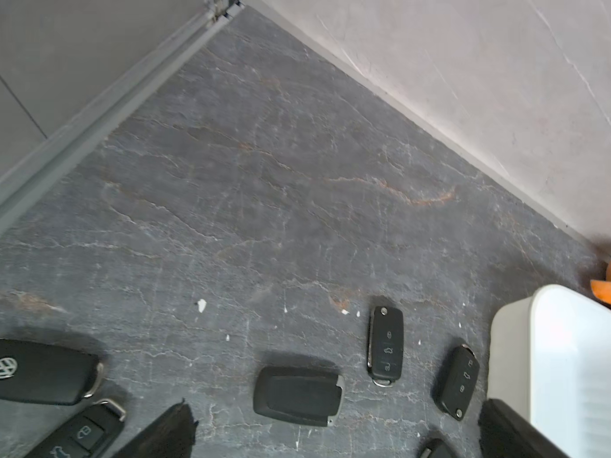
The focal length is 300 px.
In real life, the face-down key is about 73 millimetres long.
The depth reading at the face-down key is 242 millimetres.
